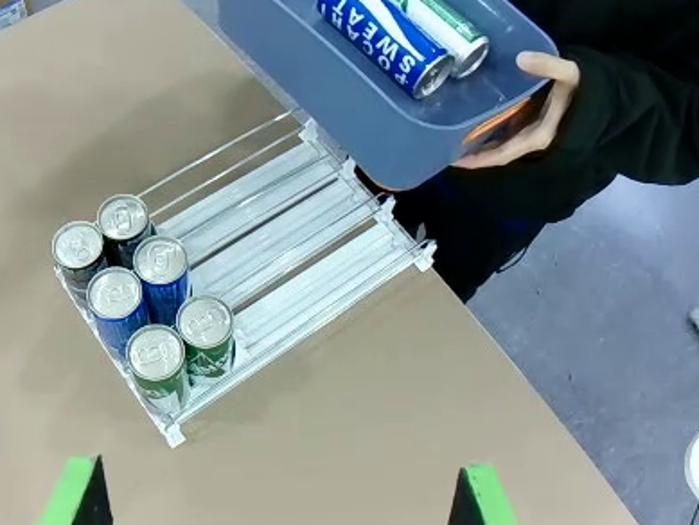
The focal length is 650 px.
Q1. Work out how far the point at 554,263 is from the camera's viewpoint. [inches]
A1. It's about 76.7 inches away.

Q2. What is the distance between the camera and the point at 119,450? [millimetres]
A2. Roughly 627 millimetres from the viewpoint.

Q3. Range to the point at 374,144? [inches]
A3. The camera is 20.1 inches from the point at 374,144.

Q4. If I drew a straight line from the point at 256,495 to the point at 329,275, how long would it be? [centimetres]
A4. Just about 26.5 centimetres.

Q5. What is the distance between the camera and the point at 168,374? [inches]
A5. Looks like 21.1 inches.

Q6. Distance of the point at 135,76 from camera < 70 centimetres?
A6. no

